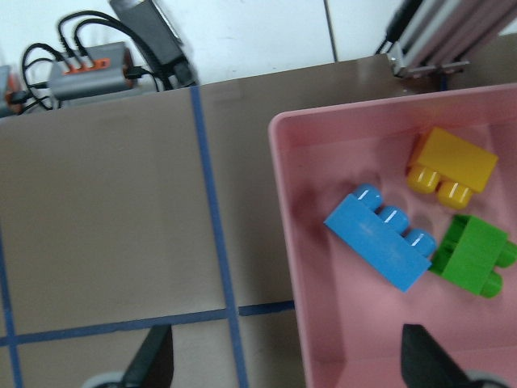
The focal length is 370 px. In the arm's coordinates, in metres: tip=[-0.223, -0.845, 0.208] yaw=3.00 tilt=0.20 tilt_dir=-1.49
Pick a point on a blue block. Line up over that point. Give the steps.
Blue block: pixel (372, 234)
Spot straight below the gripper: (285, 270)
Error right in the picture ~ 0.080 m
Error up in the picture ~ 0.036 m
Picture right, in the arm's axes = (cos(yaw), sin(yaw)) = (cos(3.00), sin(3.00)) = (-0.990, 0.141)
Picture up, in the arm's axes = (-sin(yaw), cos(yaw)) = (-0.141, -0.990)
Move = error right * picture right + error up * picture up = 0.080 * (-0.990, 0.141) + 0.036 * (-0.141, -0.990) = (-0.084, -0.024) m
New position = tip + move = (-0.223, -0.845) + (-0.084, -0.024) = (-0.307, -0.869) m
Length of the move = sqrt((-0.084)**2 + (-0.024)**2) = 0.087 m
Lined up already (within 0.02 m)? 0.087 >= 0.02, so no
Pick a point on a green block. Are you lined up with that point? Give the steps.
Green block: pixel (474, 246)
Spot straight below the gripper: (285, 270)
Error right in the picture ~ 0.171 m
Error up in the picture ~ 0.021 m
Picture right, in the arm's axes = (cos(yaw), sin(yaw)) = (cos(3.00), sin(3.00)) = (-0.990, 0.141)
Picture up, in the arm's axes = (-sin(yaw), cos(yaw)) = (-0.141, -0.990)
Move = error right * picture right + error up * picture up = 0.171 * (-0.990, 0.141) + 0.021 * (-0.141, -0.990) = (-0.172, 0.003) m
New position = tip + move = (-0.223, -0.845) + (-0.172, 0.003) = (-0.395, -0.842) m
Length of the move = sqrt((-0.172)**2 + 0.003**2) = 0.172 m
Lined up (within 0.02 m)? 0.172 >= 0.02, so no
